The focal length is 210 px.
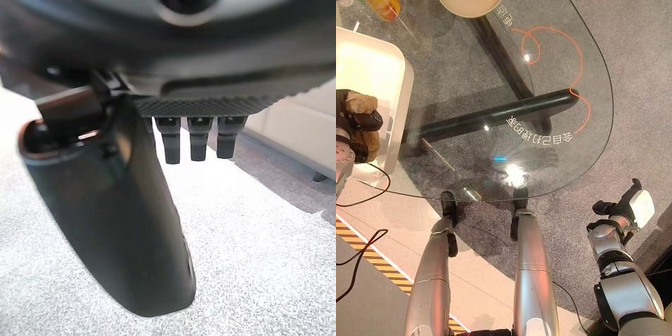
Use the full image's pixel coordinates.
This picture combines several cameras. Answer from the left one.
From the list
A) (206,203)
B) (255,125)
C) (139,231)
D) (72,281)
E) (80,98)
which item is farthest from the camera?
(255,125)

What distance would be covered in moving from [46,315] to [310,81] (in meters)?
0.579

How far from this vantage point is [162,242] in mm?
89

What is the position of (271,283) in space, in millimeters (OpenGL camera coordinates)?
(219, -244, -429)

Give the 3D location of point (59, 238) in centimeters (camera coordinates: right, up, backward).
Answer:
(-29.4, -19.4, -59.3)

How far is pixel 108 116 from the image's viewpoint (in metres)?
0.064

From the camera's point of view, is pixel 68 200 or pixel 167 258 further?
pixel 167 258

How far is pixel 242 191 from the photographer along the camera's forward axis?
66.9 cm

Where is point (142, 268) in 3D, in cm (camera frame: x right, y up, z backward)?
(-1.1, -4.2, -8.8)

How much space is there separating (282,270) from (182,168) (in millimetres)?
457

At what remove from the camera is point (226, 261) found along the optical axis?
1.565 feet

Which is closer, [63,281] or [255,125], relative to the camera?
[63,281]

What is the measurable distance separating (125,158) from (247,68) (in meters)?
0.043

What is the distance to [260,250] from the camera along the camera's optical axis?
0.491 meters

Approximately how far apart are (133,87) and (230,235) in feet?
1.773

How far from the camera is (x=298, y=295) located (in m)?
0.405

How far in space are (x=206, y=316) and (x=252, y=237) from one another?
21.9 centimetres

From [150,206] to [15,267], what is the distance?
24.62 inches

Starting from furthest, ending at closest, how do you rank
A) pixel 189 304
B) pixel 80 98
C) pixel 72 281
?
1. pixel 72 281
2. pixel 189 304
3. pixel 80 98

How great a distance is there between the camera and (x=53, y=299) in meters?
0.463

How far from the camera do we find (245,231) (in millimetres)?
538

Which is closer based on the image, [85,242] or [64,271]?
[85,242]

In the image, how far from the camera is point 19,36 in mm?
51
